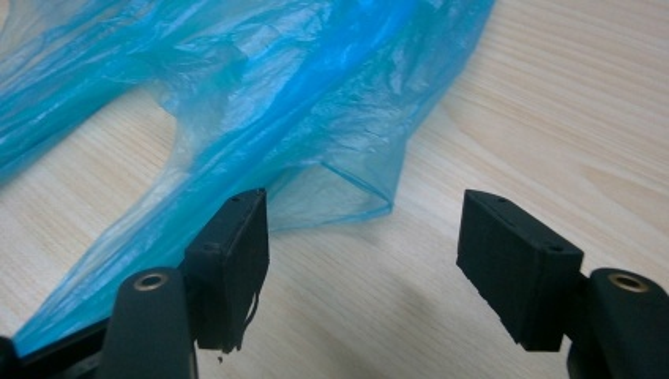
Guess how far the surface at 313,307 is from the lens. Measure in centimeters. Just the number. 11.9
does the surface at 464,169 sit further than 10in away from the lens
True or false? false
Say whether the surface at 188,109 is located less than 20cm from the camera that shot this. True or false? true
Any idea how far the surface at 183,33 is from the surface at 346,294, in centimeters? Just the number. 17.1
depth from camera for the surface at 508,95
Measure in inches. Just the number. 6.9
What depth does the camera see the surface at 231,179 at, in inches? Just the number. 5.8
